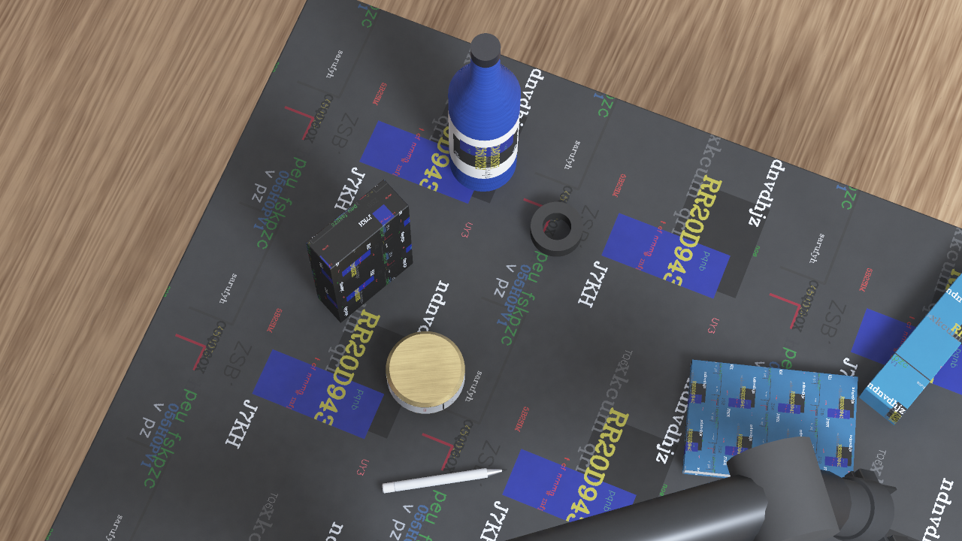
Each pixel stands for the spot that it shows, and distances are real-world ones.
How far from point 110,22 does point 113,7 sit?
26mm

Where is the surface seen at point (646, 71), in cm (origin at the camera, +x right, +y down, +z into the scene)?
(25.7, -30.8, 317.5)

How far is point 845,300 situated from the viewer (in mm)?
2258

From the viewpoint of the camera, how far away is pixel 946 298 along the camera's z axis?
2220mm

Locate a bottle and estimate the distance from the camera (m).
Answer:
[483, 118], 2.110 m

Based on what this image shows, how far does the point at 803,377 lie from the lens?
2210 millimetres

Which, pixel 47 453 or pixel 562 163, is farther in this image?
pixel 47 453

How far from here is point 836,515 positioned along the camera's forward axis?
1943mm

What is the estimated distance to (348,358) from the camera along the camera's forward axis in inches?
87.89

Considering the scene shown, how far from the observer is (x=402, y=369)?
2.193 meters

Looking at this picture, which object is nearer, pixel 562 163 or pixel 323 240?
pixel 323 240

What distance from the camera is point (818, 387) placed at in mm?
2207

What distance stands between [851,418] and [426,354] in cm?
46.1

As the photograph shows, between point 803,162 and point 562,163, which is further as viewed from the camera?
point 803,162

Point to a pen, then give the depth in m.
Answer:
(440, 479), 2.179 m

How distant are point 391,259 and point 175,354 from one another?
261 millimetres

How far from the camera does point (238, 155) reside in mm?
2308

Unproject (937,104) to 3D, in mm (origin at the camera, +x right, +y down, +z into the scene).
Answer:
(705, -256, 3161)

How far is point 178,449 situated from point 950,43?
5.092 feet
